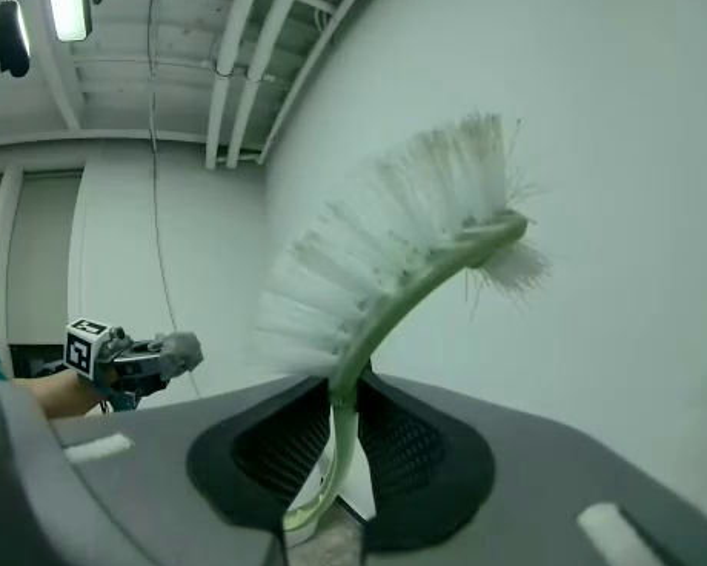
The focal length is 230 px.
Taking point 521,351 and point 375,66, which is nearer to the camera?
point 521,351

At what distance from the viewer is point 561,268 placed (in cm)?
34.5

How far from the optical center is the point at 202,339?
1459 mm

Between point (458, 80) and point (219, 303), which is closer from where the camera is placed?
point (458, 80)

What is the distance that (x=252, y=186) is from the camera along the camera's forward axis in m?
1.784

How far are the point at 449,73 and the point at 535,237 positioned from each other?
1.588 feet

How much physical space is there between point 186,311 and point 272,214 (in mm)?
935

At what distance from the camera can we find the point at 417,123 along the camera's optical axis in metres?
0.562

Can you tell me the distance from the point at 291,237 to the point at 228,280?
0.657m

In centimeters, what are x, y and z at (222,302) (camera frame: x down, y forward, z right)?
(15.2, 156.3, -95.2)

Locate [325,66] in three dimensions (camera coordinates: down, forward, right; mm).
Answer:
(-1133, 923, -155)

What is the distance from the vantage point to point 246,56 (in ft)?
3.111

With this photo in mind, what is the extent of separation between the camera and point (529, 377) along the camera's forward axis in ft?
1.335

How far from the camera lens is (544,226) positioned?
1.184 ft

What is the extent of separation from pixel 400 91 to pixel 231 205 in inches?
61.91

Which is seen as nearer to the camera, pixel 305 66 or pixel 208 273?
pixel 305 66

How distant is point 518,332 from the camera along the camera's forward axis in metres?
0.425
